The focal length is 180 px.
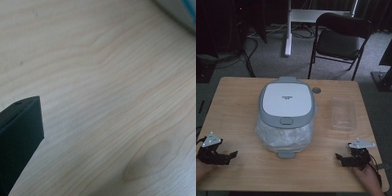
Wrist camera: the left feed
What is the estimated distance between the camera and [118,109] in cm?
15.0

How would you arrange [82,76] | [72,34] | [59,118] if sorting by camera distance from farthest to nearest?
[72,34] > [82,76] > [59,118]

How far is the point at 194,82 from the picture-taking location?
0.165m

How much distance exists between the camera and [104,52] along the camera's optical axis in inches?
7.16

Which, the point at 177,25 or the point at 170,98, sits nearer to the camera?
the point at 170,98

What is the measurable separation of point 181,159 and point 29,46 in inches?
6.85

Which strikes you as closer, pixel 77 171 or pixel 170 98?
pixel 77 171

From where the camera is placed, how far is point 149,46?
18.7 cm

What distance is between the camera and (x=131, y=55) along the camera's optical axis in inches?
7.08

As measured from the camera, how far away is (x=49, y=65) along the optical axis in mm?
172

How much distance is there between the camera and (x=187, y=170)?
12.7 cm

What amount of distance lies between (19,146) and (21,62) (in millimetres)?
120

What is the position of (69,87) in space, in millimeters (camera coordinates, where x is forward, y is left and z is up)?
(160, 25, 9)

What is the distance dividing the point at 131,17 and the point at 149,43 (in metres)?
0.045

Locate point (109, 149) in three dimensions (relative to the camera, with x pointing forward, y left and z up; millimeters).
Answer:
(134, -9, -39)

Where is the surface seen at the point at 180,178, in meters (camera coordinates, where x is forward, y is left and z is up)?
(0.124, -0.060, -0.058)

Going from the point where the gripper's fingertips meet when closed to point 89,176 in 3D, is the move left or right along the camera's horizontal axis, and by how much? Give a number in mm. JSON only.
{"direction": "left", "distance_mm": 22}

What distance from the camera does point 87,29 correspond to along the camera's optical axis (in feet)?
0.647

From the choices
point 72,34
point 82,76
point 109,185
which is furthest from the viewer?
point 72,34

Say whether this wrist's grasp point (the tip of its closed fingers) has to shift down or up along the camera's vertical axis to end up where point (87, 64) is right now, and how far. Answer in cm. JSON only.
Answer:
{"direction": "up", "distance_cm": 4.1}

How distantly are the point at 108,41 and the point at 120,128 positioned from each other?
0.098 m

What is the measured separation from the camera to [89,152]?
0.133 metres

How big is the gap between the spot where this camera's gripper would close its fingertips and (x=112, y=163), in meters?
0.044

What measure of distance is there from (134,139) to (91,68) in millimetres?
77

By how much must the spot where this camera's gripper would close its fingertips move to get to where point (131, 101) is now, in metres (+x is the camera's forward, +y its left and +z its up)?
(0.042, -0.013, 0.004)

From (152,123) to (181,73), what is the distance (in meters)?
0.064

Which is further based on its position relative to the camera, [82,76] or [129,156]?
[82,76]
